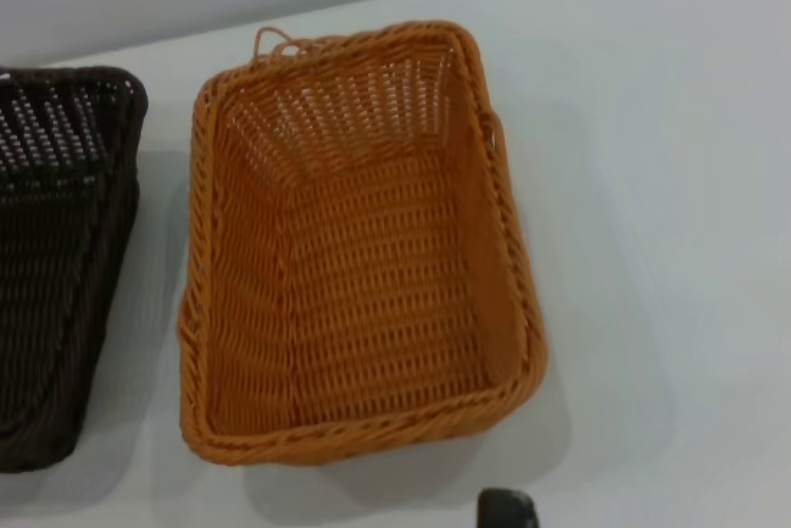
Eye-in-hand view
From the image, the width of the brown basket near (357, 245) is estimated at 0.198 meters.
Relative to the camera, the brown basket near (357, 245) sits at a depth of 0.604 meters.
